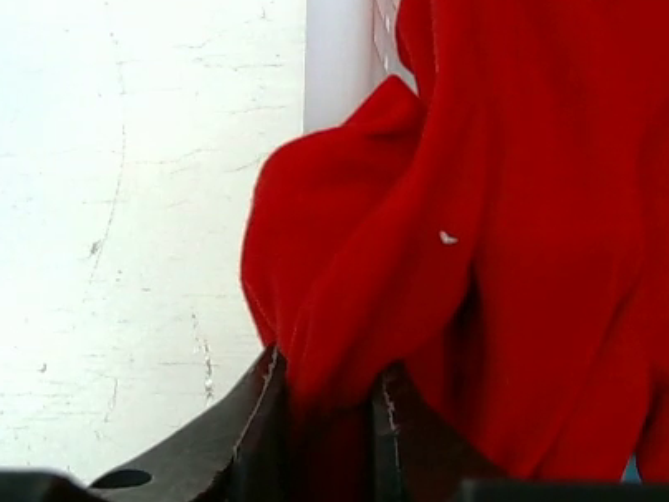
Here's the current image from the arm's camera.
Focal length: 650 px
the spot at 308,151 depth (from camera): 153 mm
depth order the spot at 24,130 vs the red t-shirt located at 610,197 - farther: the spot at 24,130
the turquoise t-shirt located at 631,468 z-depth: 176 mm
